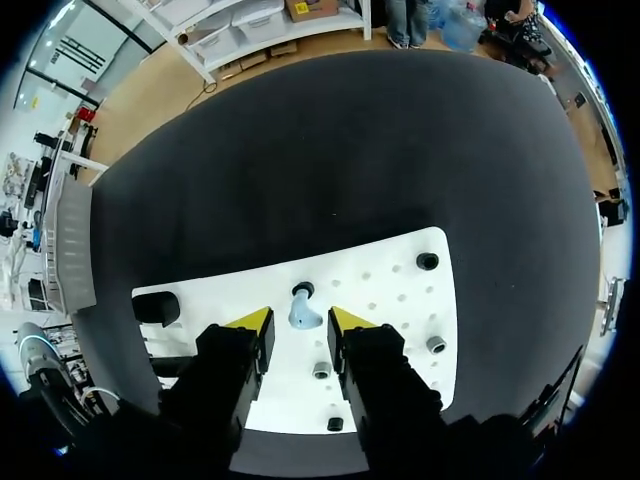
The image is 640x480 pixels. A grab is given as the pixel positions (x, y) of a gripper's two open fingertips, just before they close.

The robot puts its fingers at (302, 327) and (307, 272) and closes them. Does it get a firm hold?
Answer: Yes

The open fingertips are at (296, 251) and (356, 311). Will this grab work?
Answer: No

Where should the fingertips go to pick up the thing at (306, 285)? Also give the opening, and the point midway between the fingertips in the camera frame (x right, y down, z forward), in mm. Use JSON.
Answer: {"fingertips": [[281, 312], [332, 287]], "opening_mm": 37, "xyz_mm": [-1, 42, 126]}

